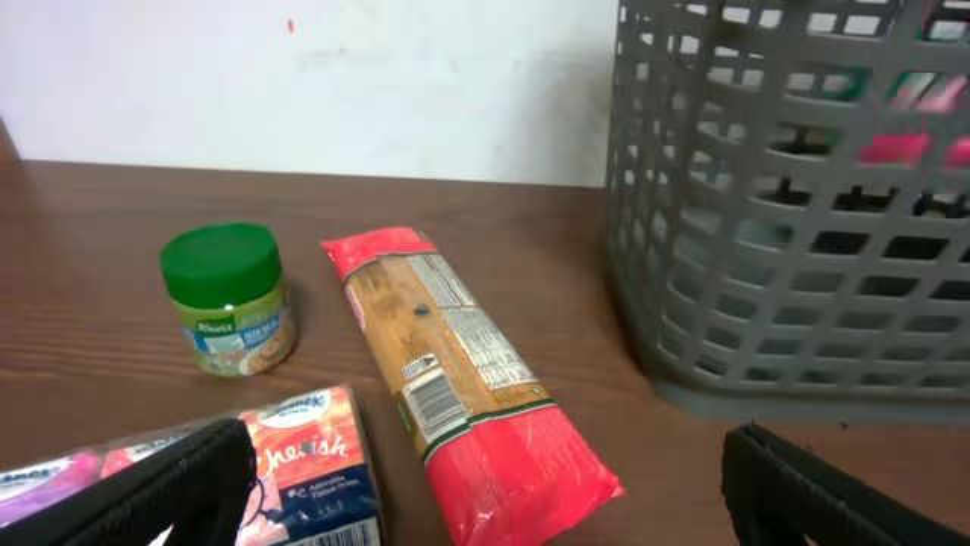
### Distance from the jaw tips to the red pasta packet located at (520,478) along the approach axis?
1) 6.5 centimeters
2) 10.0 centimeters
2

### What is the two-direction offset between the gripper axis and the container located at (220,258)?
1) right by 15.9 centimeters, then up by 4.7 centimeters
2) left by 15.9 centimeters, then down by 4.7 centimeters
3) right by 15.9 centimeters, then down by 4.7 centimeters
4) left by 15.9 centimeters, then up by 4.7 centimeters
2

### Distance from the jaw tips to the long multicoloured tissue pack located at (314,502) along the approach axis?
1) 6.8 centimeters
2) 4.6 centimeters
1

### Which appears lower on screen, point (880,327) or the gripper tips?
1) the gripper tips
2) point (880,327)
1

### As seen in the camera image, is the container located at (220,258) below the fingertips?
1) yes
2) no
2

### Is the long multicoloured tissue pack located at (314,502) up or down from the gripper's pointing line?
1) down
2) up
1

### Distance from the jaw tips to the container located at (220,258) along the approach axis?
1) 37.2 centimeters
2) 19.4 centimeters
2

